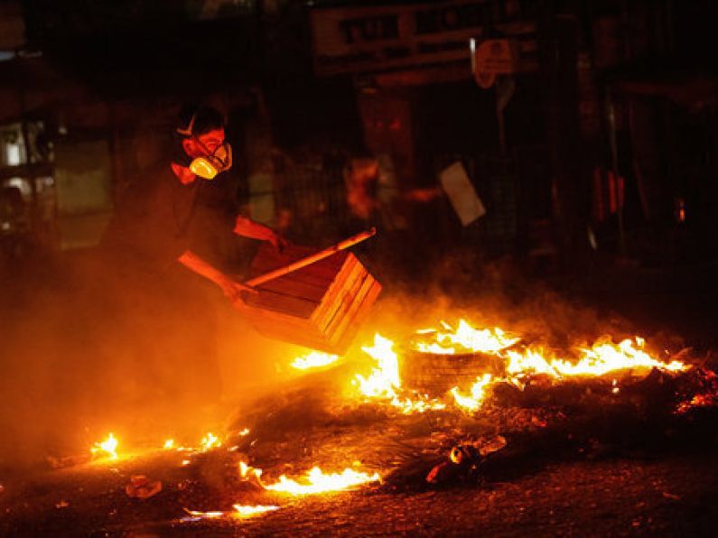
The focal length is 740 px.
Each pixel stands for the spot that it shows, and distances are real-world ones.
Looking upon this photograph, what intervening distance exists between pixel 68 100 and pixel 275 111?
416cm

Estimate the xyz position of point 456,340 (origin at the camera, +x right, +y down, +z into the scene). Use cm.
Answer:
(109, 80, 829)

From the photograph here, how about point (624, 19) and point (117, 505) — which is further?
point (624, 19)

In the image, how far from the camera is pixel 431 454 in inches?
242

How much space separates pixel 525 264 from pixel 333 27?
5828 millimetres

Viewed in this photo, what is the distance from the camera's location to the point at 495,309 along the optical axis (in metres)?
11.2

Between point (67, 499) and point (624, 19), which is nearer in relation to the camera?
point (67, 499)

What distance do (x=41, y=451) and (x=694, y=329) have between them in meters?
8.10

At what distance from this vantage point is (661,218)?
1470cm

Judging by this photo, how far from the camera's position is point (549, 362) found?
304 inches

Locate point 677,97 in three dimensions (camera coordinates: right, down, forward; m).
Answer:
(5.86, -3.15, 13.70)

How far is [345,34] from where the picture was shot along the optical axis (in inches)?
555

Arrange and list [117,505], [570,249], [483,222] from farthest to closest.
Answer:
[483,222]
[570,249]
[117,505]

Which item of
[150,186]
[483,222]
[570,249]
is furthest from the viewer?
[483,222]

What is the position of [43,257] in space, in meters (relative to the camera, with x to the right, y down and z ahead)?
(-5.87, -0.21, 13.87)

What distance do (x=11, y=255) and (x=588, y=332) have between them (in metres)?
11.2

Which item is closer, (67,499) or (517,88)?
(67,499)

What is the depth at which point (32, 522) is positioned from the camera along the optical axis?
5.66 m

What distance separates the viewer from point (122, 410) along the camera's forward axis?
8.57 metres

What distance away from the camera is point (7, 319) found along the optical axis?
31.8ft

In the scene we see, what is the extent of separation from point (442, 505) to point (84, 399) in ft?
17.8

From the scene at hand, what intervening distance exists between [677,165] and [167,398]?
1121 cm

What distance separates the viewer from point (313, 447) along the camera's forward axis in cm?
659
